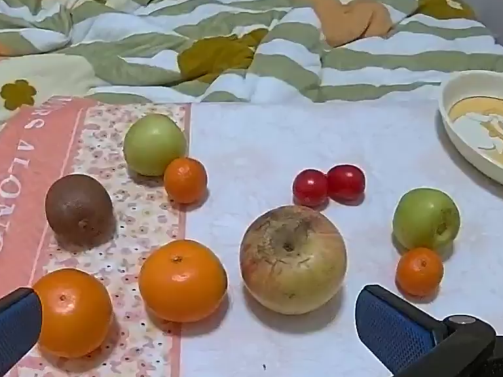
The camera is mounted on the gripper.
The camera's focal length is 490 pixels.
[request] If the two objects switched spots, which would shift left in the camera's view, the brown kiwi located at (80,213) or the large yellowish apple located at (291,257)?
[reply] the large yellowish apple
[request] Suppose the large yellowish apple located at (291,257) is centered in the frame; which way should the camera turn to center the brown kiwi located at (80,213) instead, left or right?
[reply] left
